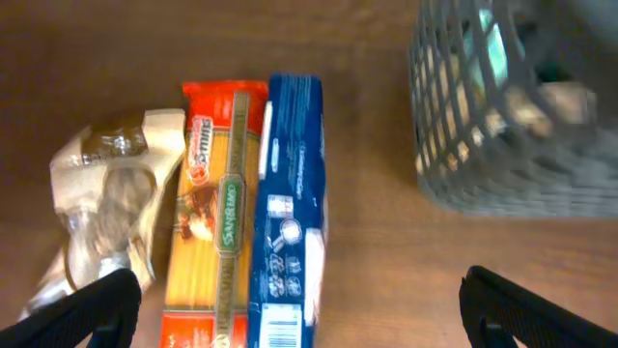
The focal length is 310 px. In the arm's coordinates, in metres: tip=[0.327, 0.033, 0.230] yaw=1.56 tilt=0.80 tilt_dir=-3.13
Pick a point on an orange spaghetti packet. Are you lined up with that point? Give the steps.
Orange spaghetti packet: pixel (217, 214)
Going straight down, the gripper lands at: (313, 286)
Gap right in the picture ≈ -0.096 m
Gap up in the picture ≈ 0.067 m
Picture right, in the arm's axes = (cos(yaw), sin(yaw)) = (cos(1.56), sin(1.56)) = (0.011, 1.000)
Picture up, in the arm's axes = (-sin(yaw), cos(yaw)) = (-1.000, 0.011)
Move = gap right × picture right + gap up × picture up = -0.096 × (0.011, 1.000) + 0.067 × (-1.000, 0.011) = (-0.068, -0.095) m
New position = tip + move = (0.327, 0.033) + (-0.068, -0.095) = (0.259, -0.062) m
Length of the move = √((-0.068)² + (-0.095)²) = 0.117 m
Lined up (within 0.02 m)? 0.117 ≥ 0.02, so no
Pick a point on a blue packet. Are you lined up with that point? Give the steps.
Blue packet: pixel (290, 214)
Going straight down, the gripper lands at: (313, 286)
Gap right in the picture ≈ -0.021 m
Gap up in the picture ≈ 0.059 m
Picture right, in the arm's axes = (cos(yaw), sin(yaw)) = (cos(1.56), sin(1.56)) = (0.011, 1.000)
Picture up, in the arm's axes = (-sin(yaw), cos(yaw)) = (-1.000, 0.011)
Move = gap right × picture right + gap up × picture up = -0.021 × (0.011, 1.000) + 0.059 × (-1.000, 0.011) = (-0.059, -0.020) m
New position = tip + move = (0.327, 0.033) + (-0.059, -0.020) = (0.268, 0.013) m
Length of the move = √((-0.059)² + (-0.020)²) = 0.062 m
Lined up (within 0.02 m)? 0.062 ≥ 0.02, so no
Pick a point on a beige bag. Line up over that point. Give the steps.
Beige bag: pixel (106, 189)
Going straight down, the gripper lands at: (313, 286)
Gap right in the picture ≈ -0.209 m
Gap up in the picture ≈ 0.090 m
Picture right, in the arm's axes = (cos(yaw), sin(yaw)) = (cos(1.56), sin(1.56)) = (0.011, 1.000)
Picture up, in the arm's axes = (-sin(yaw), cos(yaw)) = (-1.000, 0.011)
Move = gap right × picture right + gap up × picture up = -0.209 × (0.011, 1.000) + 0.090 × (-1.000, 0.011) = (-0.092, -0.208) m
New position = tip + move = (0.327, 0.033) + (-0.092, -0.208) = (0.235, -0.175) m
Length of the move = √((-0.092)² + (-0.208)²) = 0.227 m
Lined up before the move (within 0.02 m)? 0.227 ≥ 0.02, so no
